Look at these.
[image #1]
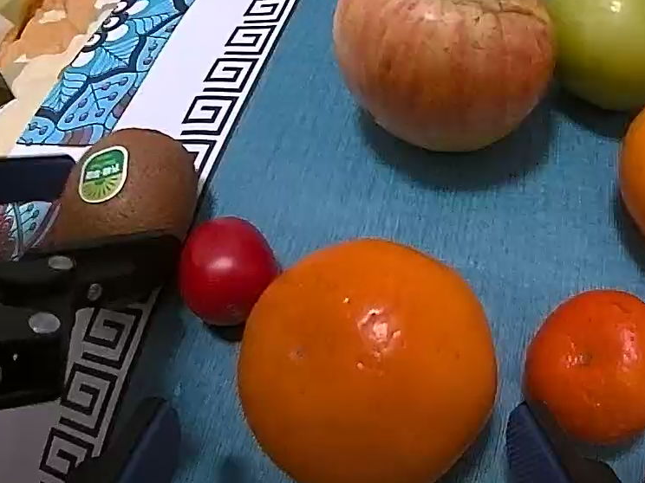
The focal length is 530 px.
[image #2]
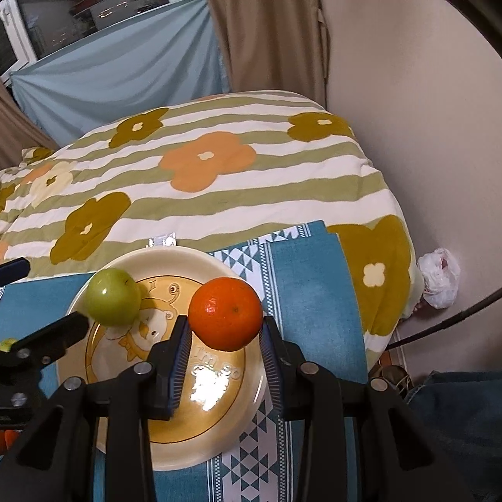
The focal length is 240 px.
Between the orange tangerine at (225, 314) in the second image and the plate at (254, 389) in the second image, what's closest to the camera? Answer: the orange tangerine
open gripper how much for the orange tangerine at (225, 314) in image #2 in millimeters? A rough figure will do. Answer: approx. 34 millimeters
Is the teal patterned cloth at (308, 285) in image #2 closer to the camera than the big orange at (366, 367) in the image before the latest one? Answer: nope
